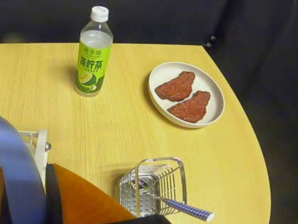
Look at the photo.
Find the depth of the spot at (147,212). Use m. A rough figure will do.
Approx. 0.35 metres.
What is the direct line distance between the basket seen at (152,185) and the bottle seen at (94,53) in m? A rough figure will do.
Approx. 0.28 metres.
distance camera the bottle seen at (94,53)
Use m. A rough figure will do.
Approx. 0.38 metres.
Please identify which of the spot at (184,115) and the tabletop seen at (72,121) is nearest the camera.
The tabletop seen at (72,121).
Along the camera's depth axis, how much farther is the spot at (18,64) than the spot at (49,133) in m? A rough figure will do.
Approx. 0.07 metres.
